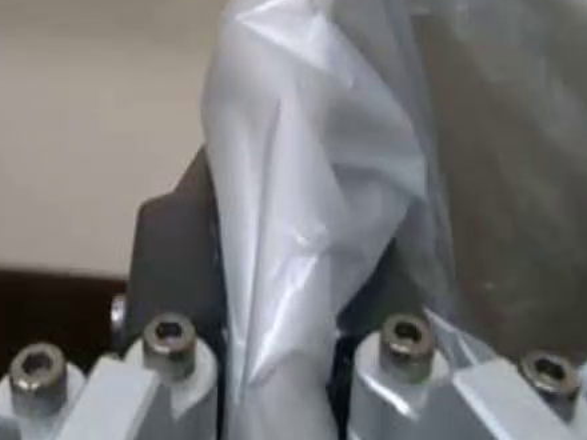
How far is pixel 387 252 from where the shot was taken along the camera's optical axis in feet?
0.410

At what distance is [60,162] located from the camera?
0.318 metres

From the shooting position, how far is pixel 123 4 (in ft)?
0.949

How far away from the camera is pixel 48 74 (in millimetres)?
301

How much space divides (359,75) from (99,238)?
0.239m

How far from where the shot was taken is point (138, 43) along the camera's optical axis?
0.973 ft

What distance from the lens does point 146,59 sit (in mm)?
299

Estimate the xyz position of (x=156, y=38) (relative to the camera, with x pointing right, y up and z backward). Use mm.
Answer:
(-64, 63, -296)

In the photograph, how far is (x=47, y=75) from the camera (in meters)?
0.301

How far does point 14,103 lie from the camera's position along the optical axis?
0.306 metres

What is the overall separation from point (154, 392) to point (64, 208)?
0.263 metres

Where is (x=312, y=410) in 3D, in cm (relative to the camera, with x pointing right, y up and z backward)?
(0.2, -2.2, -10.3)

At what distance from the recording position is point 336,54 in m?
0.125

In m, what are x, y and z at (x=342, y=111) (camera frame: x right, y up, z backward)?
(0.008, 0.015, -0.123)
